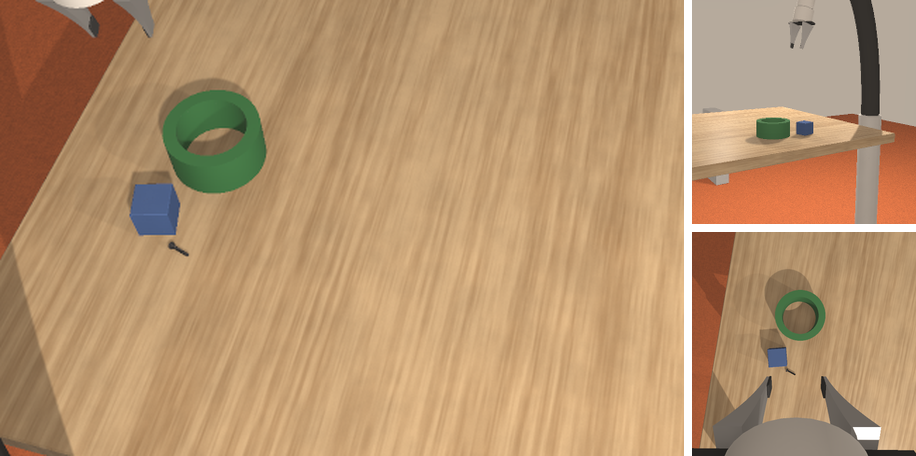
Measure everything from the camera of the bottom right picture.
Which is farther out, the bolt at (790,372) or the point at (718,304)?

My answer is the point at (718,304).

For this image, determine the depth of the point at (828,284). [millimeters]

It's about 421 mm away.

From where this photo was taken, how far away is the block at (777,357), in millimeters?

About 380 mm from the camera.

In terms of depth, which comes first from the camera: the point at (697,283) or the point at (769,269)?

the point at (769,269)

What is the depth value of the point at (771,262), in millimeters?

411 mm or so.

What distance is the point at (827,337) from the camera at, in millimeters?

Roughly 425 mm from the viewpoint.

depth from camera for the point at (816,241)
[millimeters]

Its depth is about 416 mm.

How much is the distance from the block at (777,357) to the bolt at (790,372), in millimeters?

My estimate is 59 mm.

